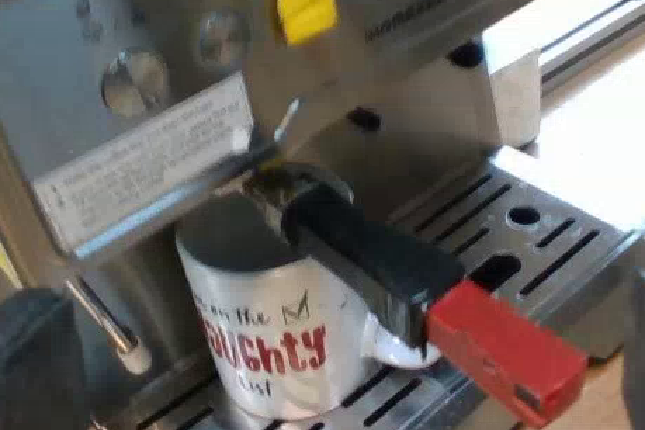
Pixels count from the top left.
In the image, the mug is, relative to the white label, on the right.
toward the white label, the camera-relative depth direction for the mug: closer
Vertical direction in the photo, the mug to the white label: up.
